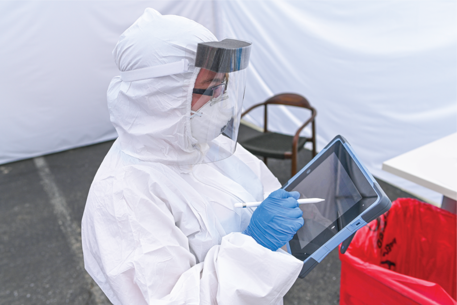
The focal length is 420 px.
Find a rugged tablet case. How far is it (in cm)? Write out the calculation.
Location: (352, 224)
Edge pixels: (301, 278), (366, 168)
Size in the image = sqrt((366 - 301)**2 + (278 - 168)**2) = 128 px
Physical size ~ 23.8 cm
Distance from the camera = focal length * physical size / size in the image = 420 * 23.8 / 128 = 78.1 cm
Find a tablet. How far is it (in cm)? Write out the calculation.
Location: (337, 205)
Edge pixels: (304, 277), (352, 150)
Size in the image = sqrt((352 - 304)**2 + (277 - 150)**2) = 136 px
Physical size ~ 28.7 cm
Distance from the camera = focal length * physical size / size in the image = 420 * 28.7 / 136 = 88.6 cm
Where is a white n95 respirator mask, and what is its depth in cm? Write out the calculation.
Location: (211, 119)
Edge pixels: (194, 138), (228, 94)
Size in the image = sqrt((228 - 194)**2 + (138 - 94)**2) = 56 px
Physical size ~ 12.0 cm
Distance from the camera = focal length * physical size / size in the image = 420 * 12.0 / 56 = 90.0 cm
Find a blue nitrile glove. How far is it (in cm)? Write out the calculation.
Location: (276, 220)
Edge pixels: (258, 243), (297, 191)
Size in the image = sqrt((297 - 258)**2 + (243 - 191)**2) = 65 px
Physical size ~ 13.5 cm
Distance from the camera = focal length * physical size / size in the image = 420 * 13.5 / 65 = 87.2 cm
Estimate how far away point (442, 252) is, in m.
1.137
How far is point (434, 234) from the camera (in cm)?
113.5
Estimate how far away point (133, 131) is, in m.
0.889
